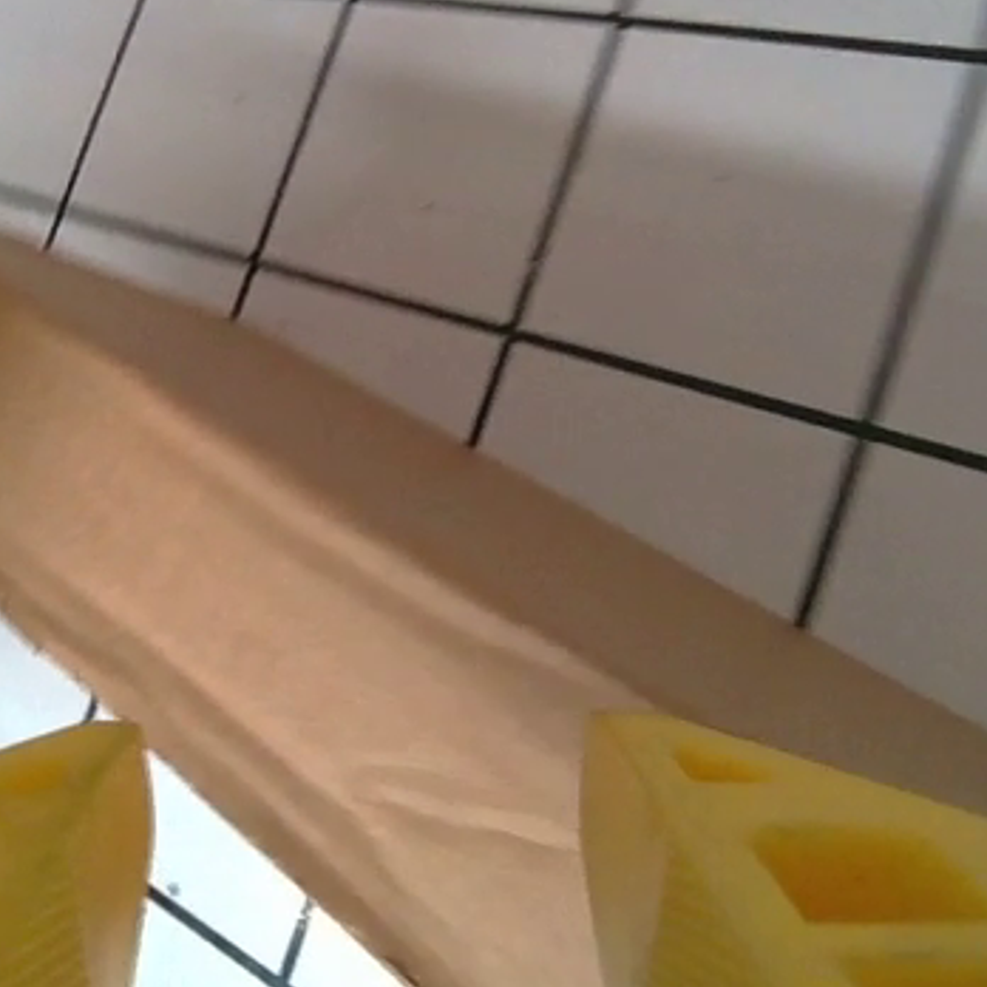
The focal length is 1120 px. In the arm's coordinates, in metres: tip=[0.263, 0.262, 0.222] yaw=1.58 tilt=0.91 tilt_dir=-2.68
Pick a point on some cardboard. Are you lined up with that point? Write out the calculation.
Cardboard: at (361, 628)
Spot straight below the gripper: (585, 762)
Gap right in the image ≈ -0.031 m
Gap up in the image ≈ 0.018 m
Image right, in the arm's axes = (cos(yaw), sin(yaw)) = (cos(1.58), sin(1.58)) = (-0.009, 1.000)
Image up, in the arm's axes = (-sin(yaw), cos(yaw)) = (-1.000, -0.009)
Move = gap right × image right + gap up × image up = -0.031 × (-0.009, 1.000) + 0.018 × (-1.000, -0.009) = (-0.018, -0.031) m
Target = tip + move = (0.263, 0.262) + (-0.018, -0.031) = (0.245, 0.231) m
Distance to move = √((-0.018)² + (-0.031)²) = 0.036 m
Lined up (within 0.02 m)? 0.036 ≥ 0.02, so no
